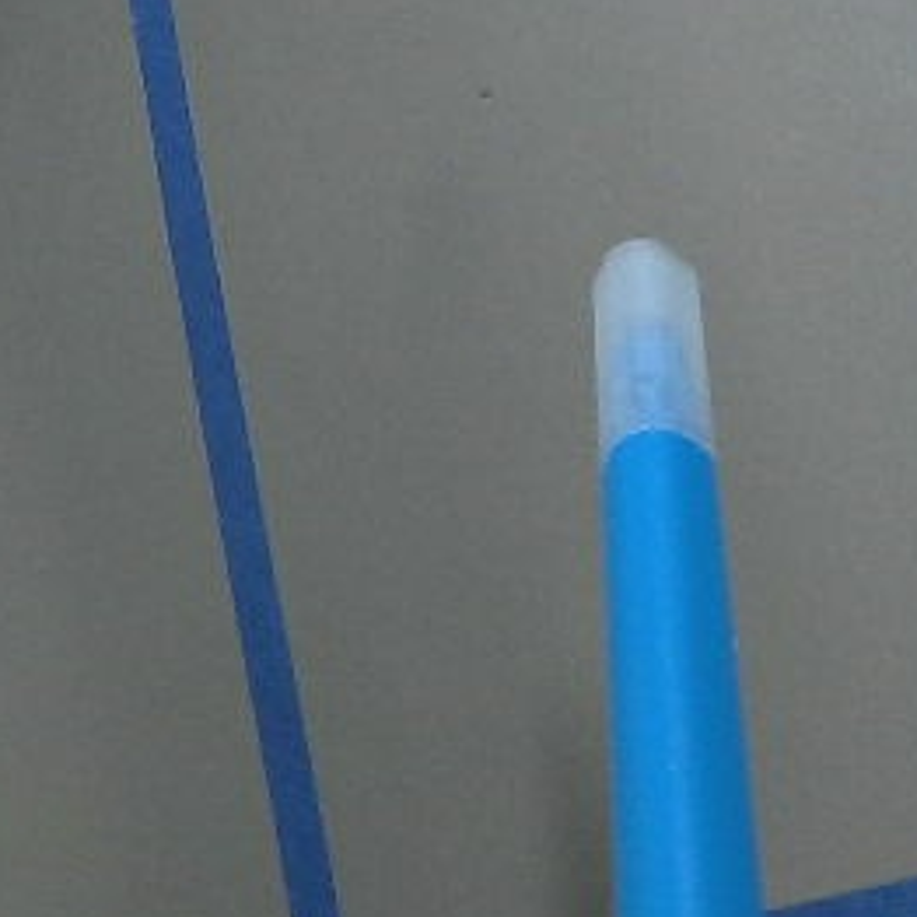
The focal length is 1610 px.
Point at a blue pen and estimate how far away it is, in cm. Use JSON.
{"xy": [691, 894], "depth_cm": 16.2}
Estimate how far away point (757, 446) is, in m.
0.27
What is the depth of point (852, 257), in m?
0.28
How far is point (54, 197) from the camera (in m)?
0.30
